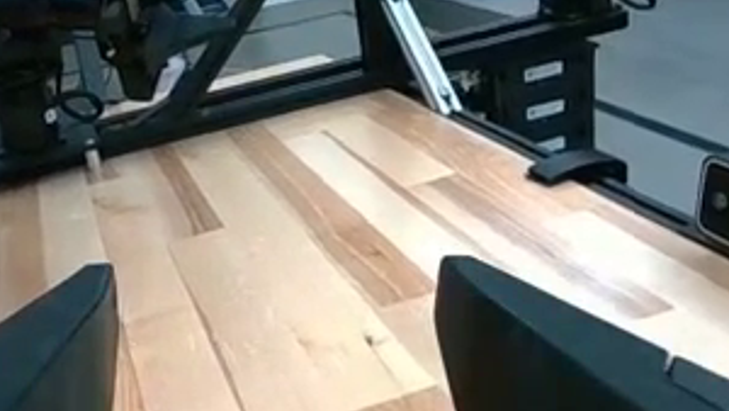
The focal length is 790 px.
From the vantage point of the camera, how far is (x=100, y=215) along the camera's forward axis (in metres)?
0.640

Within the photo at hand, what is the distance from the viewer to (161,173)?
709mm

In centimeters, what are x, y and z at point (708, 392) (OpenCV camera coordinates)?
(2.9, 1.6, 7.5)

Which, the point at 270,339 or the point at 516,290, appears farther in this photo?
the point at 270,339

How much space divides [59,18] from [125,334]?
0.276 metres

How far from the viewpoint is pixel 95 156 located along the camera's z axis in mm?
749

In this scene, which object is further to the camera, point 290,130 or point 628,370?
point 290,130

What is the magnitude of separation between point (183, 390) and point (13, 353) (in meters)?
0.356

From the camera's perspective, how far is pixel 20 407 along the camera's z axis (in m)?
0.065

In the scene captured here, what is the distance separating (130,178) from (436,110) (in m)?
0.300

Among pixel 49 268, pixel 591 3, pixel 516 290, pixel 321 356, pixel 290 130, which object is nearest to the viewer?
pixel 516 290

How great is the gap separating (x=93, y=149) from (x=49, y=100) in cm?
6.5

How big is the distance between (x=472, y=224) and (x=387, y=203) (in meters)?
0.074

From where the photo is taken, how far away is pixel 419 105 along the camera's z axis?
0.801 metres

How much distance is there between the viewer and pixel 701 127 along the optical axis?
3158 millimetres

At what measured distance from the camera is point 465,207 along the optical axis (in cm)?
58.0

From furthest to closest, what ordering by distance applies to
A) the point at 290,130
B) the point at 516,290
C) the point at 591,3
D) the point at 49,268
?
the point at 591,3 → the point at 290,130 → the point at 49,268 → the point at 516,290

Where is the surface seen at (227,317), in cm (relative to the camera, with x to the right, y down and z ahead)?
(-8.4, 6.8, 47.5)

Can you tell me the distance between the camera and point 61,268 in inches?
21.90

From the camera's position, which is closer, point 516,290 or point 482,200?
point 516,290

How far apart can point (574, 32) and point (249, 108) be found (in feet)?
1.253

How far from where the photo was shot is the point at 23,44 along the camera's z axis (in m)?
0.647

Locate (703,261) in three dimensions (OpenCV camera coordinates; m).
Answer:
(0.185, 0.030, 0.485)
